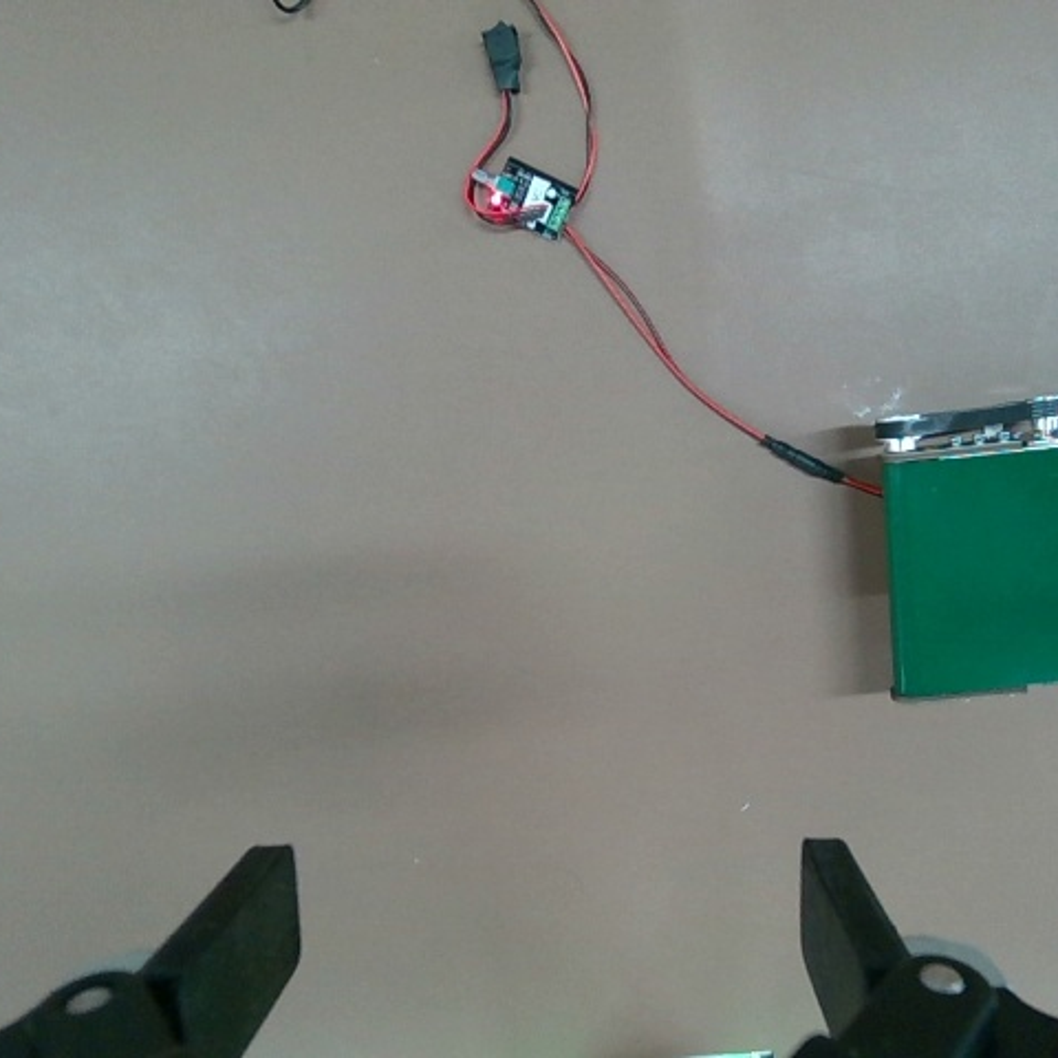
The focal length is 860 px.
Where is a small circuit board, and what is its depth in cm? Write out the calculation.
Location: (525, 188)
Edges: (494, 181), (567, 216)
Apparent size = √((567 - 494)² + (216 - 181)²) = 81 px
Physical size ≈ 5.2 cm
Depth = focal length × physical size / apparent size = 860 × 5.2 / 81 = 55.2 cm
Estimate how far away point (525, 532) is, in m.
0.591
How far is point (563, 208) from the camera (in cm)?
54.2
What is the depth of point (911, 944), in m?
0.644
